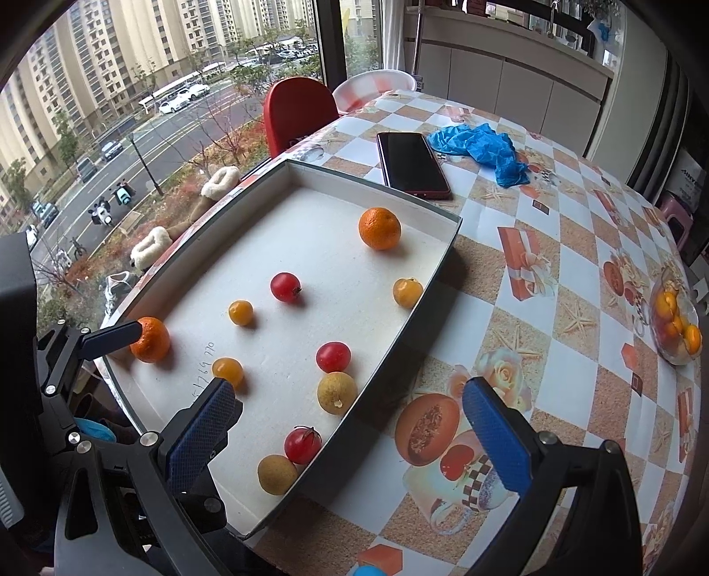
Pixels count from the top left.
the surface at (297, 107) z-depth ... 764 millimetres
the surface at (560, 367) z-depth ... 175 millimetres
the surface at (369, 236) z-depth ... 225 millimetres
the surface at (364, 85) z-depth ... 1011 millimetres
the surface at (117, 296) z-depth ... 608 millimetres
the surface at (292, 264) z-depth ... 240 millimetres
